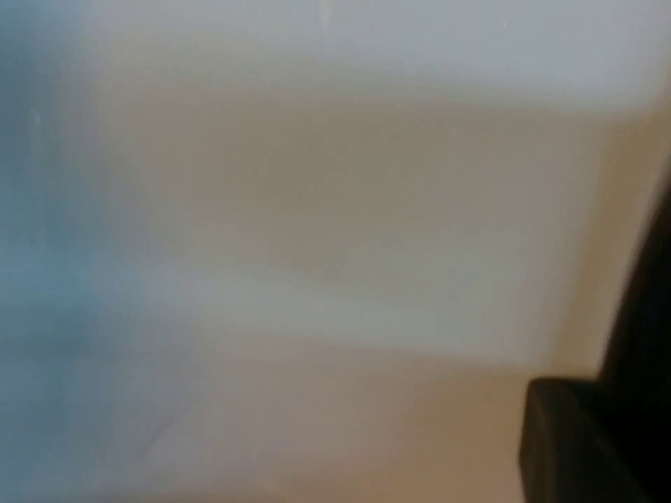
1. Tell me the distance between the camera and the surface at (217, 191).
10.6cm.
2. depth from camera for the surface at (567, 274)
10.5cm.
3. Now find how far the surface at (535, 59) is from the surface at (567, 274).
3.5cm.
4. From the camera, how far is the surface at (528, 297)?
10.7cm.
5. how far away is the surface at (528, 297) from the surface at (247, 162)
5.2cm.
